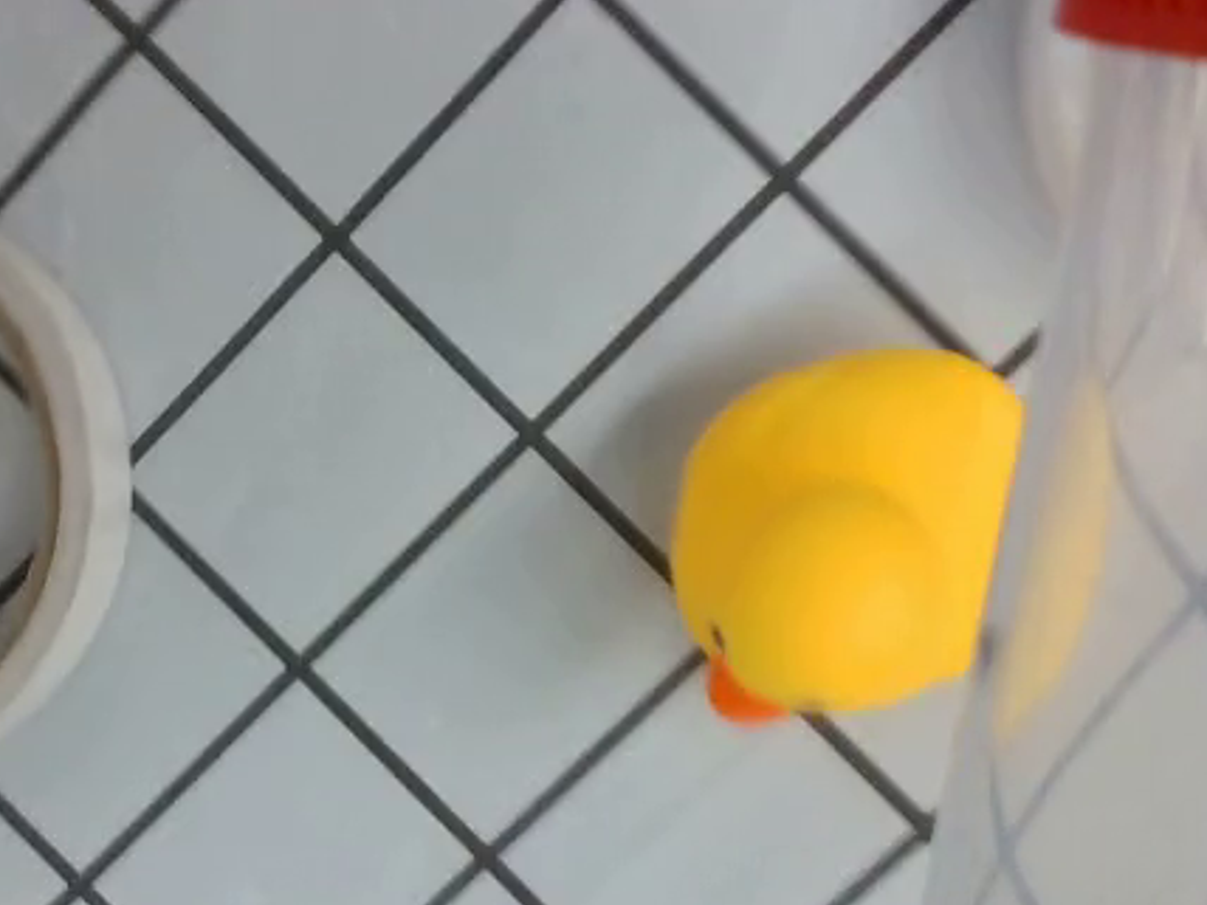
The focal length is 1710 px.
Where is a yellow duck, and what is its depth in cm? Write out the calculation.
Pixel: (850, 483)
Opposite edges: (846, 356), (846, 709)
Size in the image = 709 - 356 = 353 px
Physical size ≈ 4.6 cm
Depth = focal length · physical size / size in the image = 1710 · 4.6 / 353 = 22.3 cm
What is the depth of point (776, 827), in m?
0.25
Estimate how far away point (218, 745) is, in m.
0.26
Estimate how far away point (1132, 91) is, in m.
0.10
